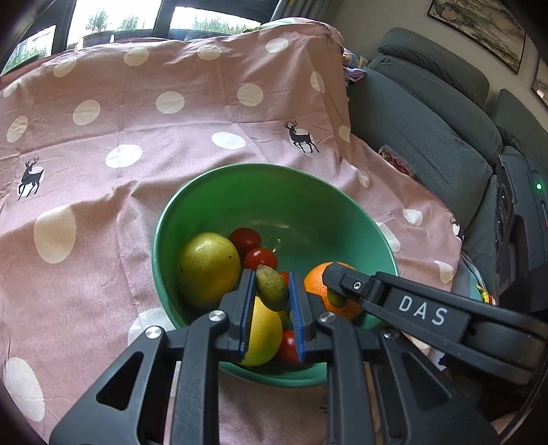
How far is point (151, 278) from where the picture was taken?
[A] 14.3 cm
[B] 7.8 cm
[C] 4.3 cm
A

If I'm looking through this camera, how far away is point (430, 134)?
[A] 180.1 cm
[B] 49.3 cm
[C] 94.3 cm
B

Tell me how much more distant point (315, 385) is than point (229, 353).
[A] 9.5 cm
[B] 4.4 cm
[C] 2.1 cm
C

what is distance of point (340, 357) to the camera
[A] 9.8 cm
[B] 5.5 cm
B

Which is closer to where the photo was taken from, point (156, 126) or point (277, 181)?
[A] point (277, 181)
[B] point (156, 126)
A

